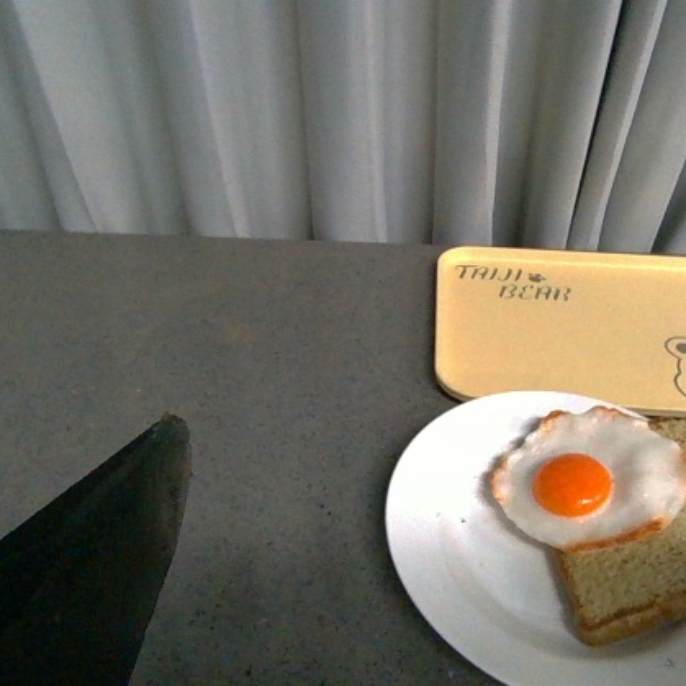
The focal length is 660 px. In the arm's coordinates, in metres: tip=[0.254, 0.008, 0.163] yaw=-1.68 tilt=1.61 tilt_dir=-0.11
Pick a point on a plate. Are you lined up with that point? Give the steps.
Plate: pixel (462, 554)
Spot straight below the gripper: below the picture
Offset right in the picture: about 0.039 m
Offset up in the picture: about 0.173 m
Picture right, in the arm's axes = (cos(yaw), sin(yaw)) = (cos(-1.68), sin(-1.68)) = (-0.109, -0.994)
Picture up, in the arm's axes = (-sin(yaw), cos(yaw)) = (0.994, -0.109)
Move = offset right * picture right + offset up * picture up = 0.039 * (-0.109, -0.994) + 0.173 * (0.994, -0.109) = (0.168, -0.058) m
Target = tip + move = (0.254, 0.008) + (0.168, -0.058) = (0.422, -0.050) m
Length of the move = sqrt(0.168^2 + (-0.058)^2) = 0.178 m
Lined up (within 0.02 m)? 0.178 >= 0.02, so no
